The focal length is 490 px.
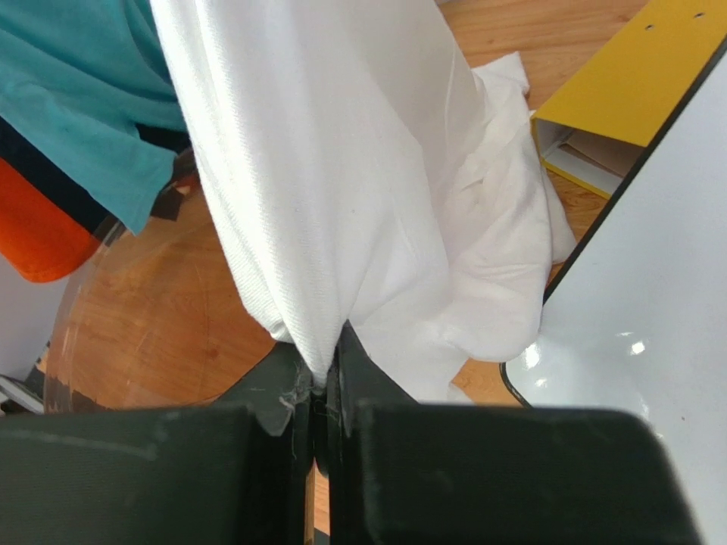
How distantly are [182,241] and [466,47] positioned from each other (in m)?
0.487

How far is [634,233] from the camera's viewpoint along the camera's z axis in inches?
12.93

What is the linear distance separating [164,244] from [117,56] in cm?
27.5

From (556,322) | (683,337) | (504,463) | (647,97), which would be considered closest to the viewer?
(504,463)

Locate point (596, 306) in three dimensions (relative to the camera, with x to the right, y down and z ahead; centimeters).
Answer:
(16.0, 2.4, 34.8)

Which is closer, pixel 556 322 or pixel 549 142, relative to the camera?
pixel 556 322

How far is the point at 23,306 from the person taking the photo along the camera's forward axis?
2.542 ft

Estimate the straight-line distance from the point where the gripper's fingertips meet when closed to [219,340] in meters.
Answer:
0.482

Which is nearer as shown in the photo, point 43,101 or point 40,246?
point 43,101

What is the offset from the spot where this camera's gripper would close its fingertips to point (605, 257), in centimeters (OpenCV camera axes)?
(17.6, -2.7, 19.4)

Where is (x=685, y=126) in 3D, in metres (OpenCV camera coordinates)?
(0.192, -0.087, 0.305)

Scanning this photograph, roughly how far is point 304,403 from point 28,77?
1.737 feet

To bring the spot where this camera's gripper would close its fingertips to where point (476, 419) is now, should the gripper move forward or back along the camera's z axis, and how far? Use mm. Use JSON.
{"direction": "back", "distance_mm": 115}

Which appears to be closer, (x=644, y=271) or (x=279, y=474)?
(x=279, y=474)

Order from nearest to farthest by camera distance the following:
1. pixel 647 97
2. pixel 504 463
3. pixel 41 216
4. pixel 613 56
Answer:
pixel 504 463
pixel 647 97
pixel 613 56
pixel 41 216

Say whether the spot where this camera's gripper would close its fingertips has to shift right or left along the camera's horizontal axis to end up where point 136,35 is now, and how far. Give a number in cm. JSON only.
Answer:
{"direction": "left", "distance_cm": 25.7}

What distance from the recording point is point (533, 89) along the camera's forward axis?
0.578 meters

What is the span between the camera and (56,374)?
27.55 inches

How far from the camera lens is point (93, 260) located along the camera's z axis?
2.045ft

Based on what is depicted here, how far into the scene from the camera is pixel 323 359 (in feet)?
0.336

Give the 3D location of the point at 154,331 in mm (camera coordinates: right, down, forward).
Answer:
(-290, 82, 655)

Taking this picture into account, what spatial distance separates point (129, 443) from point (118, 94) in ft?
2.084

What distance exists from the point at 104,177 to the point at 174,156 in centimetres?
11.0

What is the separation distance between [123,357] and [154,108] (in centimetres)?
34.2

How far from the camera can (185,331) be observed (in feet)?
2.063

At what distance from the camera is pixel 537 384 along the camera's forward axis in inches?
15.09

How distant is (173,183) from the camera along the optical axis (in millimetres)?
634
